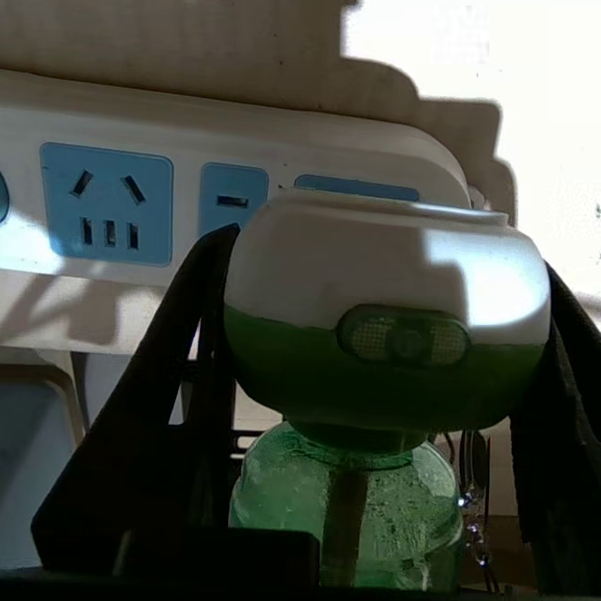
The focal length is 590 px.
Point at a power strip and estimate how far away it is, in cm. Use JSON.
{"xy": [18, 171], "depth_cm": 15.5}
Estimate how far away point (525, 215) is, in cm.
20.5
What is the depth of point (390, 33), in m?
0.166
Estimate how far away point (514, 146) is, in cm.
19.0
